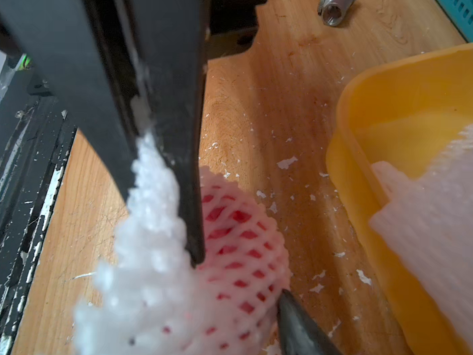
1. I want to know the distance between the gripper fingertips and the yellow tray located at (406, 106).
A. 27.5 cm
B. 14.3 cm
A
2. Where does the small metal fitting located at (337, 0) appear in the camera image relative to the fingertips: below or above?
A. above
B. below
A
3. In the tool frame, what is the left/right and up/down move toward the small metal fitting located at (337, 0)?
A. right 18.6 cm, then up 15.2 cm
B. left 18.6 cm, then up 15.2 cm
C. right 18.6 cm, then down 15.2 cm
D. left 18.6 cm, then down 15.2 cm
A
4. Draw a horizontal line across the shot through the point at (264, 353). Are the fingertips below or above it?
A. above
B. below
A
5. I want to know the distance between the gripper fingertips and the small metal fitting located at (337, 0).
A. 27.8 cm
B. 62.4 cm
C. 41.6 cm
C
